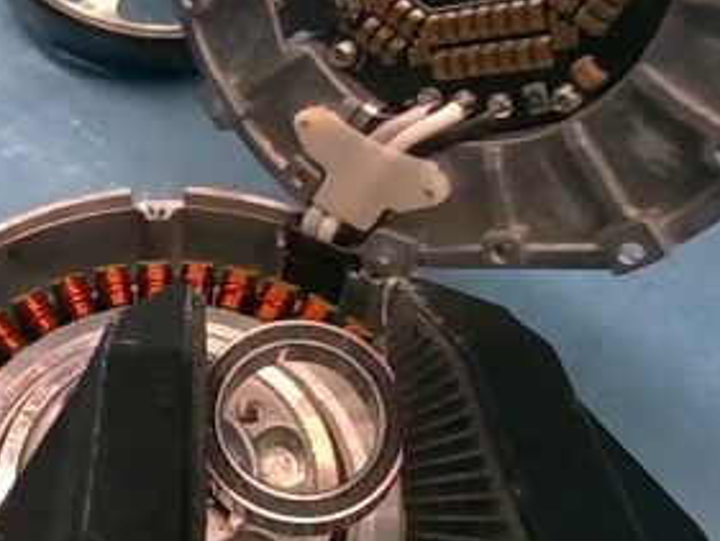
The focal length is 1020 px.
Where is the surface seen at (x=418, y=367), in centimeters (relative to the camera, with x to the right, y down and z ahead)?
(0.5, 0.9, 9.3)

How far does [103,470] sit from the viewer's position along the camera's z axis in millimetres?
70

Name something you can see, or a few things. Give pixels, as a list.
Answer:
- small silver ring [301,411]

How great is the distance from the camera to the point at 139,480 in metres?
0.069

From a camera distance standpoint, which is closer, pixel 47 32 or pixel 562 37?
pixel 562 37

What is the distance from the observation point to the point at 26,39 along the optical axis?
21.8 centimetres

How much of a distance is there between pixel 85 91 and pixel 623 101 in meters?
0.122

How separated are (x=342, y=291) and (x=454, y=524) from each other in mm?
78

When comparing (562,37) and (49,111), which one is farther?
(49,111)

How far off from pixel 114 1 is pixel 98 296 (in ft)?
0.270

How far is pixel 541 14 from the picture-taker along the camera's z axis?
0.134 meters

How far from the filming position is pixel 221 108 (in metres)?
0.153

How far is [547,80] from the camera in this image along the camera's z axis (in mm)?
139

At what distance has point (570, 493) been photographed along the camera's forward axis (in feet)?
0.240

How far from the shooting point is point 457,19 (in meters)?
0.138

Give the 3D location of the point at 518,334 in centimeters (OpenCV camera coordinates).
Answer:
(1.3, 0.5, 9.0)

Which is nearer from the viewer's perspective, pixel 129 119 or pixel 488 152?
pixel 488 152
